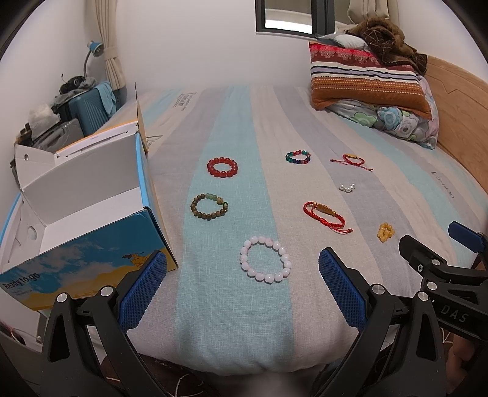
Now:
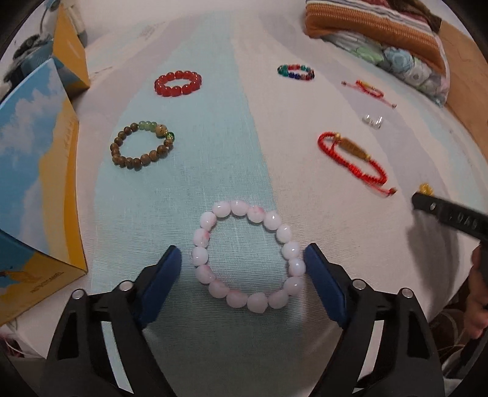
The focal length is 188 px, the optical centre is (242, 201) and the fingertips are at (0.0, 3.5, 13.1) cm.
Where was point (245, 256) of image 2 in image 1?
[264, 260]
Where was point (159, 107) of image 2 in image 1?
[214, 184]
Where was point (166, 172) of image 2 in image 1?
[225, 222]
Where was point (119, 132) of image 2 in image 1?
[194, 198]
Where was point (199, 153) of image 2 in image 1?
[241, 214]
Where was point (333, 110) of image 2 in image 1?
[318, 185]
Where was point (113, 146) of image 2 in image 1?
[192, 205]
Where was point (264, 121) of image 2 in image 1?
[275, 196]
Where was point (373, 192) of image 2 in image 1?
[335, 232]
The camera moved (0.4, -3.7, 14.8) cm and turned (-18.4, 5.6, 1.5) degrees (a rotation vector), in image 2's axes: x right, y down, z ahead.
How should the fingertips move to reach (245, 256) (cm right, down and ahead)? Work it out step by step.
In image 1: (264, 260)
Lens distortion: small
Corrected for the turn = (264, 260) rotated by (18.4, -5.6, -1.5) degrees = (245, 197)
Disparity in y = 197 − 256 = -59 px
Pixels from centre = 197 − 201 = -4 px
Depth = (focal length × move down − pixels from centre × move ahead) ÷ disparity = (188 × (-3.7) − (-4) × 14.8) ÷ (-59) = (-695.6 − (-59.2)) ÷ (-59) = -636.4 ÷ (-59) = 10.8 cm
Right of the camera = (x − centre x) × depth ÷ focal length = (245 − 242) × 10.8 ÷ 188 = 0.2 cm
Down from the camera = (y − centre y) × depth ÷ focal length = (256 − 201) × 10.8 ÷ 188 = 3.2 cm
Offset = (right, down, depth) − fingertips = (0.2, 3.2, 10.8) − (0.0, 3.5, 13.1) = (0.2, -0.3, -2.3) cm
Between the fingers? yes
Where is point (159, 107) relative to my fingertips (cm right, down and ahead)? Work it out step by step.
In image 1: (214, 184)
Lens distortion: too large to triangulate
Depth ≈ 18.1 cm
Right of the camera ≈ -9.5 cm
Down from the camera ≈ -10.8 cm
Offset = (right, down, depth) − fingertips = (-9.5, -10.8, 18.1) − (0.0, 3.5, 13.1) = (-9.5, -14.3, 5.0) cm
Between the fingers? no
